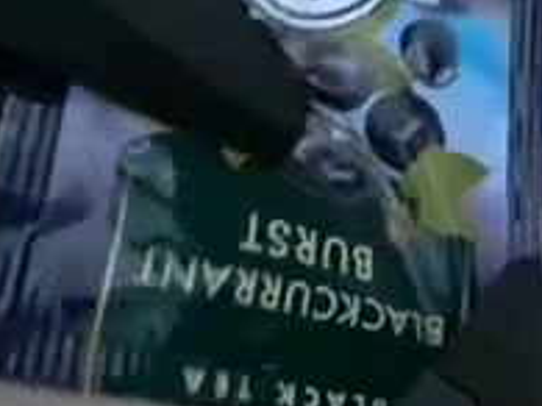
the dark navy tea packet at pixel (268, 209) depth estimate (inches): 4.1
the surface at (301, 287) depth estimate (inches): 4.1
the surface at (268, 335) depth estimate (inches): 4.1
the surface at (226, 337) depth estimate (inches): 4.1
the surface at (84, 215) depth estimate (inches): 4.1
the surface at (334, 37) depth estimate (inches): 4.2
